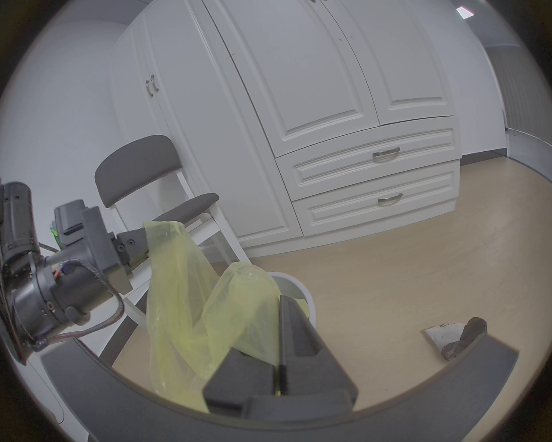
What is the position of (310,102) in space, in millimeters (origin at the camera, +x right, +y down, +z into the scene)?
(114, -398, 408)

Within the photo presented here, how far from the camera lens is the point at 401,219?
0.54 metres

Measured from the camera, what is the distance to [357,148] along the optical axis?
0.45 m

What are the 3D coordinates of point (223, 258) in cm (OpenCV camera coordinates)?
(-32.6, 22.9, 88.1)

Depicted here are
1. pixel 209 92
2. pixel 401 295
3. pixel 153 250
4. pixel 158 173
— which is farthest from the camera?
pixel 158 173

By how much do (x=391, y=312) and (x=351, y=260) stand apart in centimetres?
25.1

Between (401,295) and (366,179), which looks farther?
(366,179)

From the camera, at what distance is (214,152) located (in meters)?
0.56

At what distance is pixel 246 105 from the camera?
1.462ft

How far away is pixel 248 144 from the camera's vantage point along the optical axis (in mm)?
518

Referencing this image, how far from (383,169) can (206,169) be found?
711 mm

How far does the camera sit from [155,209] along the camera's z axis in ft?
2.60

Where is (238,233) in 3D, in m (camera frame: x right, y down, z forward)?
(-0.189, 0.059, 0.746)

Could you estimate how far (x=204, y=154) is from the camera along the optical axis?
0.56 meters

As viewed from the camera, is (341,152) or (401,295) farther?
(341,152)

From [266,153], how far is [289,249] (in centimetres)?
45.8

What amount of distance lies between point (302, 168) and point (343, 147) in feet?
0.54

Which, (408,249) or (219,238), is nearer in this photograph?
(408,249)

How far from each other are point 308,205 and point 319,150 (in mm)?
217

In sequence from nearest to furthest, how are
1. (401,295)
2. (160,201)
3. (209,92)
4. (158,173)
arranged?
1. (401,295)
2. (209,92)
3. (158,173)
4. (160,201)

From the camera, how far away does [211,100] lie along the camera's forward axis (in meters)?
0.45

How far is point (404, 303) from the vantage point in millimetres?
313

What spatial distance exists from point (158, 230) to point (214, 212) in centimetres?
24.5
